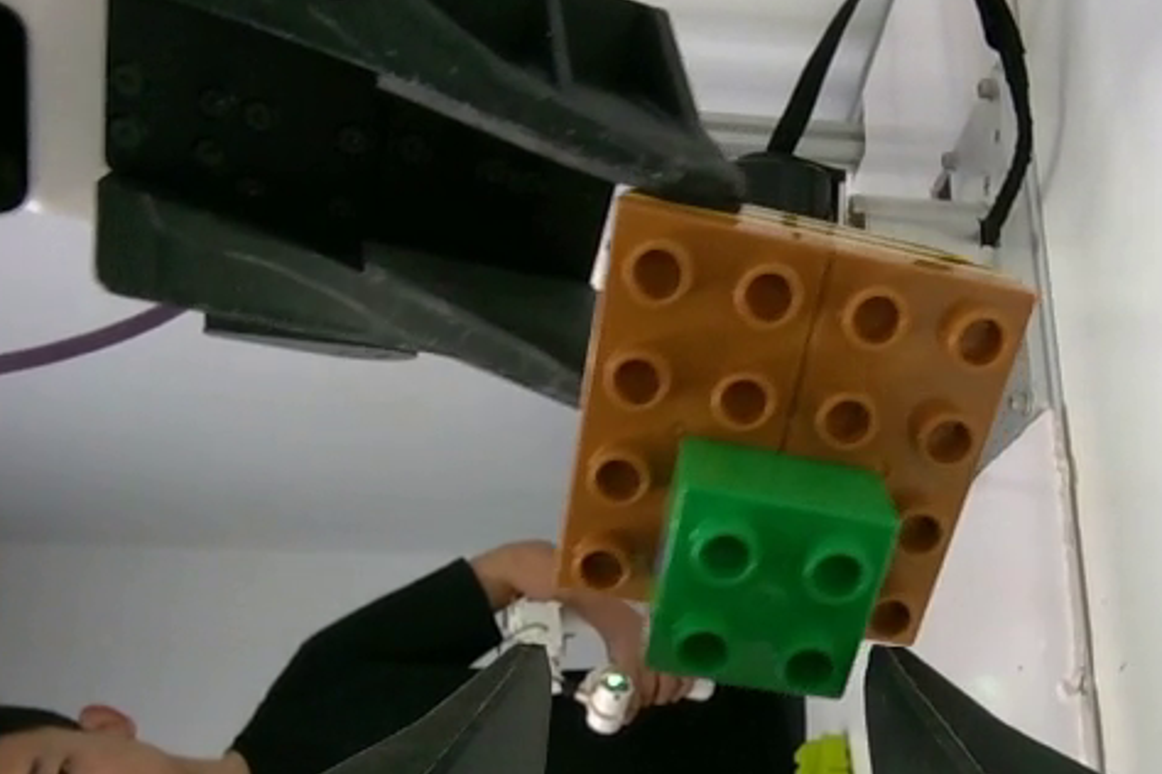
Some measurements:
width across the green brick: 3 cm
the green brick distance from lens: 13 cm
